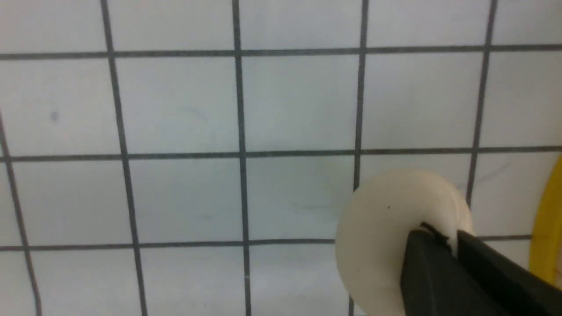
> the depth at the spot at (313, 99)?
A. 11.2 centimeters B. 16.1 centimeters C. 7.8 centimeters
B. 16.1 centimeters
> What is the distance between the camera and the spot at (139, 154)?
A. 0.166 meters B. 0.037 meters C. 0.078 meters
A. 0.166 meters
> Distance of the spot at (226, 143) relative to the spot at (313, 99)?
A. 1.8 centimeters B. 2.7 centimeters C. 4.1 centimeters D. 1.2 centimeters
C. 4.1 centimeters
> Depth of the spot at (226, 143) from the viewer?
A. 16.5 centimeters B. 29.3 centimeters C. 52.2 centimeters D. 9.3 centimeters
A. 16.5 centimeters
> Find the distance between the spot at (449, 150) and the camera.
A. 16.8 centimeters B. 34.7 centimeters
A. 16.8 centimeters
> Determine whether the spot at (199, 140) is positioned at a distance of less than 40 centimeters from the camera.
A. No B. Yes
B. Yes
